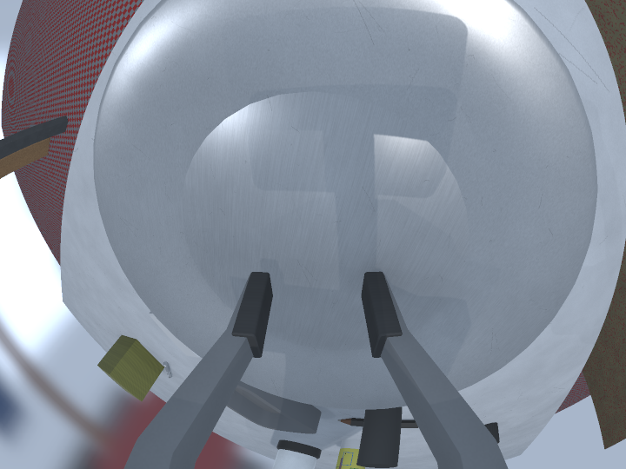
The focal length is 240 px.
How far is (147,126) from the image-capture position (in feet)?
0.257

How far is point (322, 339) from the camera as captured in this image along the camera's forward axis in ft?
0.430

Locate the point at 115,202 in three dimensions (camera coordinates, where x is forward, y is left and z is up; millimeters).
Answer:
(97, 103, 17)

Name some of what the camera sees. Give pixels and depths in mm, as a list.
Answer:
- block (131, 366): 231 mm
- tray (270, 416): 236 mm
- plate (348, 181): 83 mm
- cylinder (380, 439): 111 mm

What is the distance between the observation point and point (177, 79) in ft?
0.219

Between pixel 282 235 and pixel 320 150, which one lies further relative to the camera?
pixel 282 235

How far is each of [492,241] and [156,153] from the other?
0.144 meters

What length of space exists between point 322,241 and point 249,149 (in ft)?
0.149

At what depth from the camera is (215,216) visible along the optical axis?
0.342 feet

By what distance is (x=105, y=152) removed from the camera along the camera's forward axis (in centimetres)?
8.0

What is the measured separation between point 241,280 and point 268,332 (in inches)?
1.64

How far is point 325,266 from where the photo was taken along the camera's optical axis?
0.340ft

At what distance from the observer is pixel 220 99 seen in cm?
7.4

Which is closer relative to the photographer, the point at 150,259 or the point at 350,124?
the point at 350,124

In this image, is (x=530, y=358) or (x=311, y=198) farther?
(x=530, y=358)

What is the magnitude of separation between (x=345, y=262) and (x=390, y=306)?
0.029 metres

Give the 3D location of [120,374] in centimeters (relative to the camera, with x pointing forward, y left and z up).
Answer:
(21.1, 25.4, -18.5)

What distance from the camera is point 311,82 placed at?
67mm
